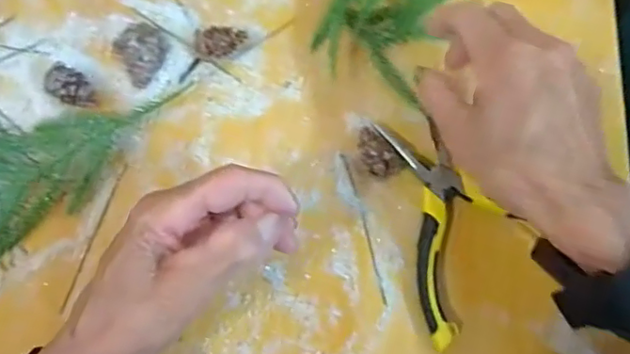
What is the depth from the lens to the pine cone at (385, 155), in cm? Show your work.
Opposite edges: (359, 130), (397, 173)
Real size across the view ≈ 3.7 cm
Size in pixels = sqrt((397 - 359)^2 + (173 - 130)^2) = 57 px
Focal length ≈ 570 px
Distance from the camera = focal length * real size / size in pixels = 570 * 3.7 / 57 = 37.0 cm
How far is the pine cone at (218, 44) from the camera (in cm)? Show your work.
Opposite edges: (195, 38), (247, 40)
Real size across the view ≈ 3.5 cm
Size in pixels = sqrt((247 - 195)^2 + (40 - 38)^2) = 52 px
Distance from the camera = focal length * real size / size in pixels = 570 * 3.5 / 52 = 38.4 cm
